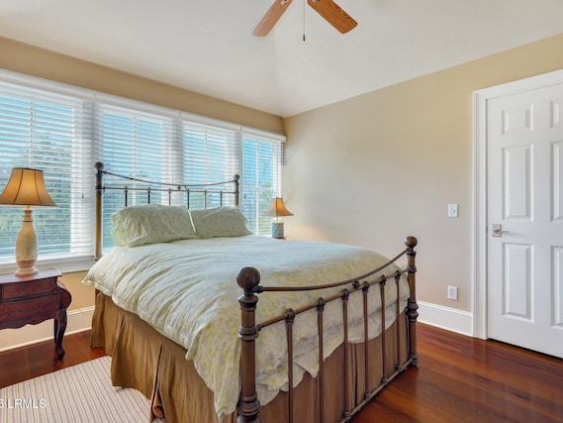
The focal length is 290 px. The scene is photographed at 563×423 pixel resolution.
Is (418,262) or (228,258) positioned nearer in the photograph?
(228,258)

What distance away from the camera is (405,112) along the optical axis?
3022 mm

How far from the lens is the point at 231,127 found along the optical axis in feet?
12.1

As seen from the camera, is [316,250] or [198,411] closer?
[198,411]

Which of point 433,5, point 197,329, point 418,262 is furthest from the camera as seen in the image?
point 418,262

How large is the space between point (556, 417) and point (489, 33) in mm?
2671

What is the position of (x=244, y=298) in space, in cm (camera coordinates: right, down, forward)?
(-13, 31, 104)

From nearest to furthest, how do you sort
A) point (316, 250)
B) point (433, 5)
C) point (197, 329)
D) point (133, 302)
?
point (197, 329) → point (133, 302) → point (316, 250) → point (433, 5)

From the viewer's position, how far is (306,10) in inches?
106

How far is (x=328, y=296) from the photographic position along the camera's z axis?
1.47m

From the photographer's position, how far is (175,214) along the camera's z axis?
8.88 ft

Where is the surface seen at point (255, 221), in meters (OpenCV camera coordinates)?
(-0.36, 0.14, 4.08)

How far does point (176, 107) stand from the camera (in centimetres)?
329

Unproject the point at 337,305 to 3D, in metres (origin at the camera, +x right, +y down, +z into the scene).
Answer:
(0.29, 0.48, 1.50)

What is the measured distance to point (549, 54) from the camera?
2219mm

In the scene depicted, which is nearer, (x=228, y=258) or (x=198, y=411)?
(x=198, y=411)

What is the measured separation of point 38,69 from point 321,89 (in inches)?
109

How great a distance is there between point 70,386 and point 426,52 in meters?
3.78

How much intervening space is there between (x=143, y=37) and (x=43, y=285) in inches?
86.7

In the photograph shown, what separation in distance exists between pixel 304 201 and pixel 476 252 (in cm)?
213

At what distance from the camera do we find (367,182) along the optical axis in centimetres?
335

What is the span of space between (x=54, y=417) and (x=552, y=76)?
3.93 metres

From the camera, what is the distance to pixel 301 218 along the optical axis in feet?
13.5
